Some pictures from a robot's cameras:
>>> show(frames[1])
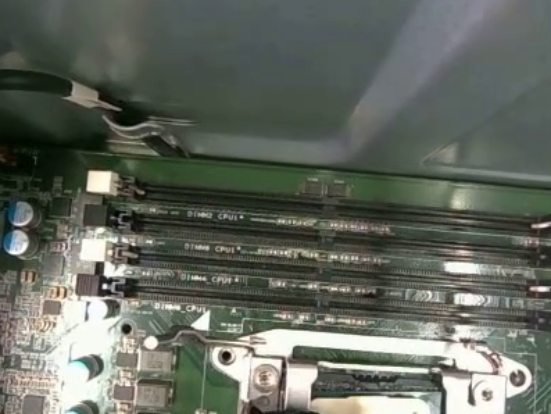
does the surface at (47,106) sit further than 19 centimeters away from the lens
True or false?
False.

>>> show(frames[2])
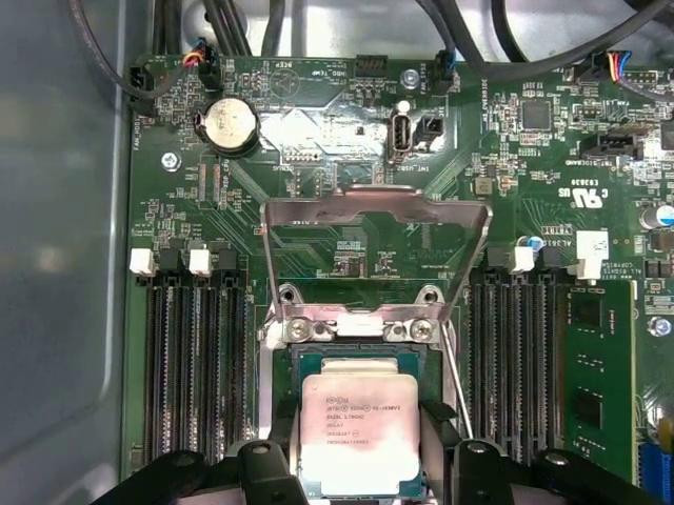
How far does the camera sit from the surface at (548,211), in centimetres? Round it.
Roughly 17 centimeters.

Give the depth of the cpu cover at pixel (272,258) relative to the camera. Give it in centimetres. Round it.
Roughly 16 centimeters.

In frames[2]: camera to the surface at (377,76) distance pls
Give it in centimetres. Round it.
Roughly 17 centimeters.

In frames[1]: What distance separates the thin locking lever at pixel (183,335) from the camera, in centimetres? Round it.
Roughly 17 centimeters.

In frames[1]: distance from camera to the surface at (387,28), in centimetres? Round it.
Roughly 10 centimeters.

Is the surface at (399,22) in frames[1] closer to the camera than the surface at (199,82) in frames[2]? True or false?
True.

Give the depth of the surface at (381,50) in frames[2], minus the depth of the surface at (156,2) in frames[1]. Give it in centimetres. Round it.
9 centimeters.

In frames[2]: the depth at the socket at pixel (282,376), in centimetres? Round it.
Roughly 16 centimeters.

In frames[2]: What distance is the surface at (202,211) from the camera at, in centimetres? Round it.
Roughly 16 centimeters.

